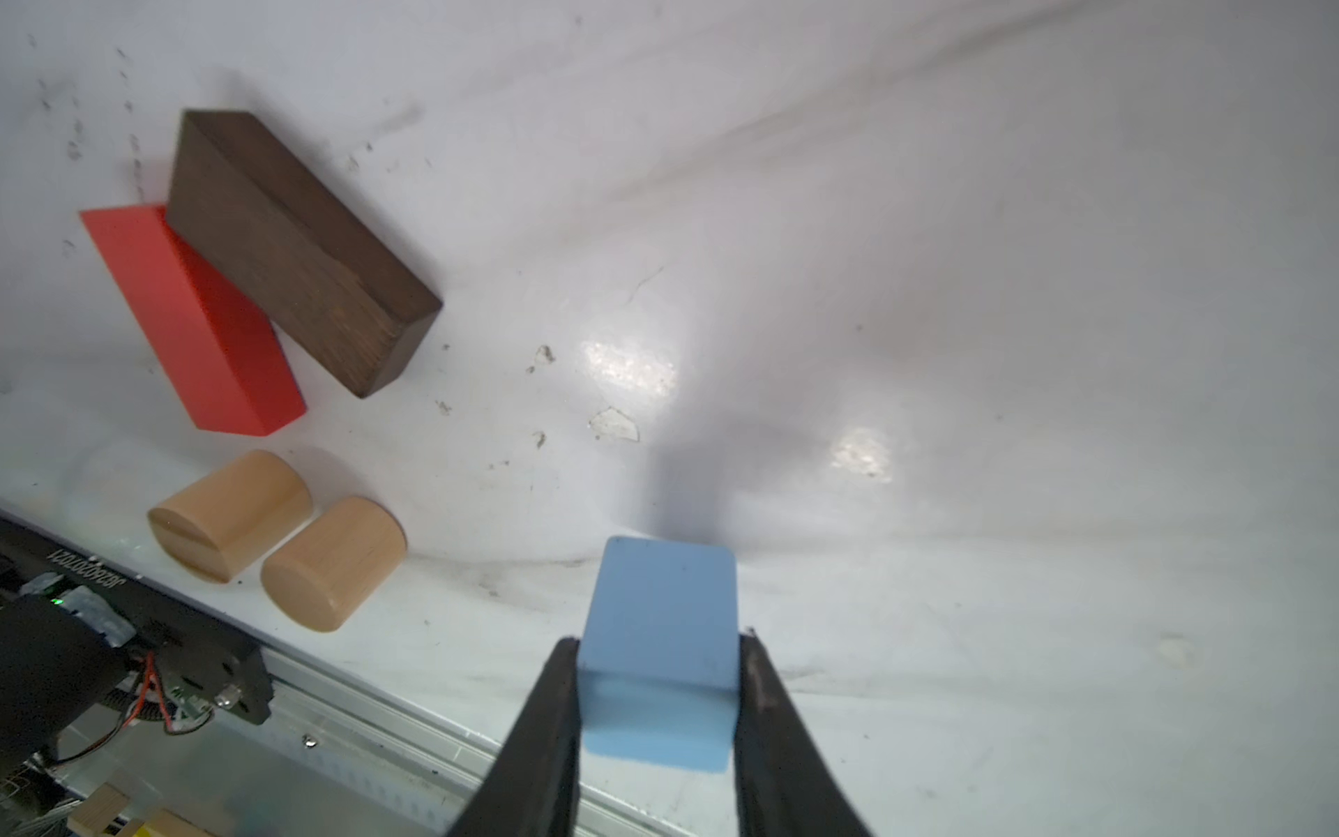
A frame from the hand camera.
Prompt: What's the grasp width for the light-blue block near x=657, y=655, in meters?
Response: 0.029

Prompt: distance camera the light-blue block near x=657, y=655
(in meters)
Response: 0.085

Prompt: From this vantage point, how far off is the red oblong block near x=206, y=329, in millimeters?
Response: 125

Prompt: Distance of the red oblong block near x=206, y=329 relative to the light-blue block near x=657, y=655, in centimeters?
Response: 14.1

